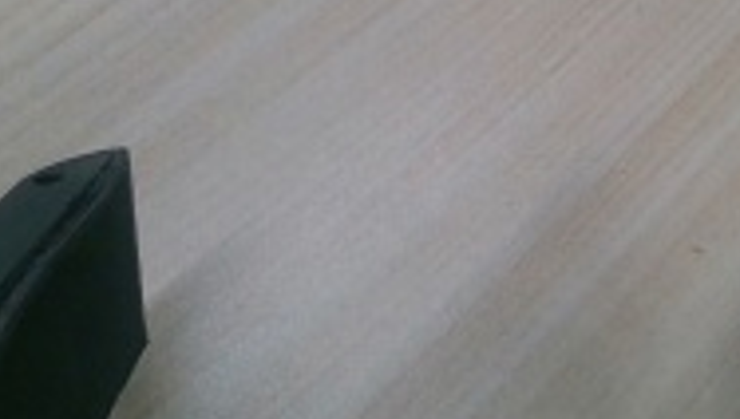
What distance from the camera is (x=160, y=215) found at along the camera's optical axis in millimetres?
123

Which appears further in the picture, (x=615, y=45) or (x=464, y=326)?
(x=615, y=45)

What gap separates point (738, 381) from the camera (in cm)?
12.2

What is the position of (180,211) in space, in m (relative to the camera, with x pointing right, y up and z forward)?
(-0.027, 0.000, 0.124)

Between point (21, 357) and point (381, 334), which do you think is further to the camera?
point (381, 334)

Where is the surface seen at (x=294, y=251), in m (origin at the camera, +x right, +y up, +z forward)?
(-0.011, -0.006, 0.123)

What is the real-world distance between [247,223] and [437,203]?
0.092 feet

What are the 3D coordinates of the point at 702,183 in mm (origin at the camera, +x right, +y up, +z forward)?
(52, 4, 135)

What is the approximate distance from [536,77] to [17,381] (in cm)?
9.8

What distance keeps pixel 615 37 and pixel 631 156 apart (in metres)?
0.023

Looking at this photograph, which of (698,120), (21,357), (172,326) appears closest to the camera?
(21,357)

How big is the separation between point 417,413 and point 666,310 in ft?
0.130

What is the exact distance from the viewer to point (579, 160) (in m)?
0.135

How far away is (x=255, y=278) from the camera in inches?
4.74

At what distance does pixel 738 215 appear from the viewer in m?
0.134

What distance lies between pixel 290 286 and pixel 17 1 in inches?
2.59

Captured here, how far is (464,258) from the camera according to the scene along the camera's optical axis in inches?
4.93

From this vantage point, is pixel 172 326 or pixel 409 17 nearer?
pixel 172 326

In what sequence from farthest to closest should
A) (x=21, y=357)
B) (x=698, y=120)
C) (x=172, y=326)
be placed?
(x=698, y=120) > (x=172, y=326) > (x=21, y=357)

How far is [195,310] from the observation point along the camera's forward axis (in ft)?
0.386

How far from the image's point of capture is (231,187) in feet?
0.414

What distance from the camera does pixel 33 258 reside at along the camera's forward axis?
7.4 cm

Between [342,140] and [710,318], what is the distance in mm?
60
